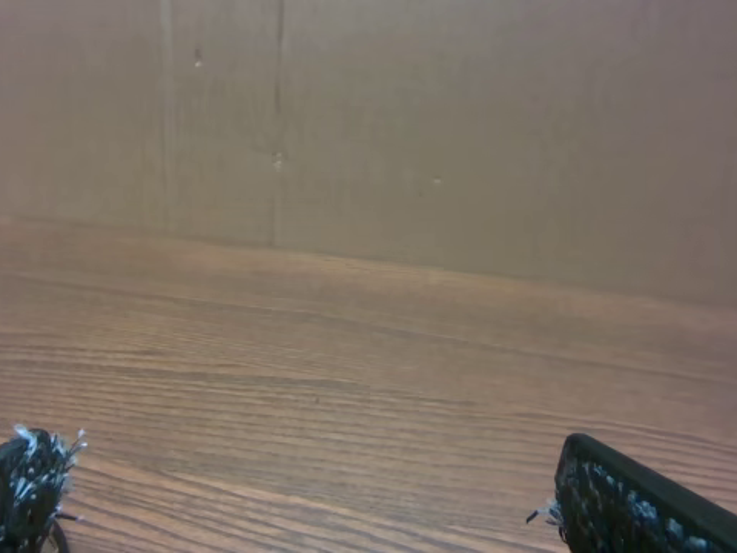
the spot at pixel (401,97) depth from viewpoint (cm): 56
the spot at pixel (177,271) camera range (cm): 56
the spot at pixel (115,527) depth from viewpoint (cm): 27
